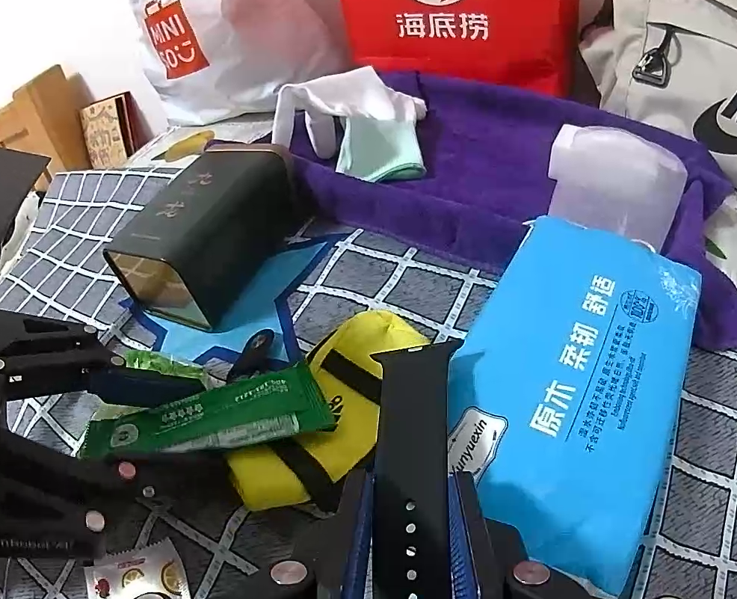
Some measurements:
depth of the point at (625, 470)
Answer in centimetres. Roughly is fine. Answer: 12 cm or so.
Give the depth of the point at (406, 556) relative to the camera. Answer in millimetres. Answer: Looks like 101 mm.
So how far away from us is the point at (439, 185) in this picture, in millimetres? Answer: That's 333 mm.
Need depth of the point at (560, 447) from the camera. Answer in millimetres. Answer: Close to 129 mm.
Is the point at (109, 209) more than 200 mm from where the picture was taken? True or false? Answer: True
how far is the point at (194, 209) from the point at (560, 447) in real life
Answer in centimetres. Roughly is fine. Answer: 24 cm
